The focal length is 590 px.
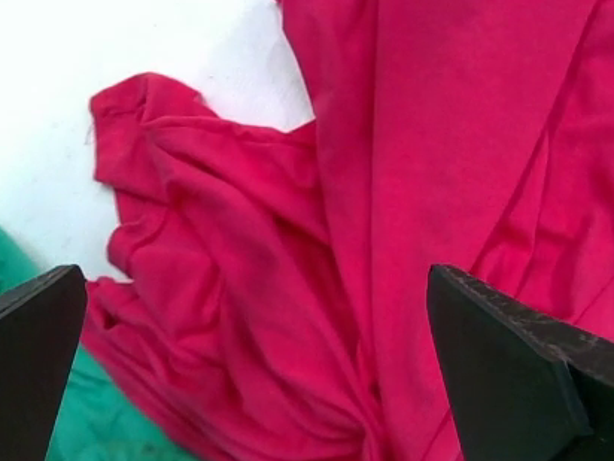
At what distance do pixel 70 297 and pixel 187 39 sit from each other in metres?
0.319

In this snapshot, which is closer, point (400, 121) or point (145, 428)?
point (400, 121)

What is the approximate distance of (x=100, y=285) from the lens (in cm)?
36.9

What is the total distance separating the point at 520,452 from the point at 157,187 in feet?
1.029

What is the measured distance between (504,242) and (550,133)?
6.2 centimetres

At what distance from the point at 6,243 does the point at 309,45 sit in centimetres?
24.0

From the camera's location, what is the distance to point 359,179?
1.024 ft

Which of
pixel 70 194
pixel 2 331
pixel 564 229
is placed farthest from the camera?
pixel 70 194

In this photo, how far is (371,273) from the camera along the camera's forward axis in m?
0.292

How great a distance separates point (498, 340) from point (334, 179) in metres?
0.221

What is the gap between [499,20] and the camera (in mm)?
309

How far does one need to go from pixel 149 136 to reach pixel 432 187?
0.592 ft

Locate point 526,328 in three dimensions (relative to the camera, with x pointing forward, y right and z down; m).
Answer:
(0.099, 0.036, 0.016)

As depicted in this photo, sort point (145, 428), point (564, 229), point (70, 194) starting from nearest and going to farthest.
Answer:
1. point (564, 229)
2. point (145, 428)
3. point (70, 194)

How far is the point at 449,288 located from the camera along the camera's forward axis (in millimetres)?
129

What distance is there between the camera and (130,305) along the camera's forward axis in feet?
1.140

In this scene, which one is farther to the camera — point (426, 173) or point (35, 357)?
point (426, 173)

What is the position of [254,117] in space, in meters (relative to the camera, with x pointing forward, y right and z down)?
(0.376, -0.034, -0.074)

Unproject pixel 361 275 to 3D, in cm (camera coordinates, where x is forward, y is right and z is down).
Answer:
(29.8, 2.7, 2.2)

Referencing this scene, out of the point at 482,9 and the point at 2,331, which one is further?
the point at 482,9

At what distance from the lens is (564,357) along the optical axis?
8.6cm

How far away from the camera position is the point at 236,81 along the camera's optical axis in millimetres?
388

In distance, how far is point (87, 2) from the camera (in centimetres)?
46.4
